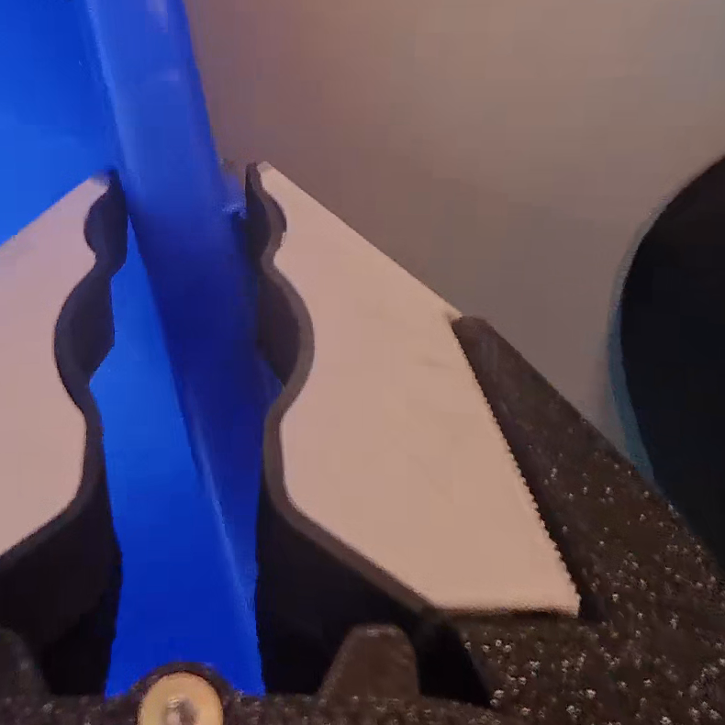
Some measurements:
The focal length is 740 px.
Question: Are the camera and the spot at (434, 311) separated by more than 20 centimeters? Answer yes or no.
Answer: No

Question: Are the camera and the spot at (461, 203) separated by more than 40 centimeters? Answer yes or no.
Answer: No

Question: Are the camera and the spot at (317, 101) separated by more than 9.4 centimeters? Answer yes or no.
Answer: Yes

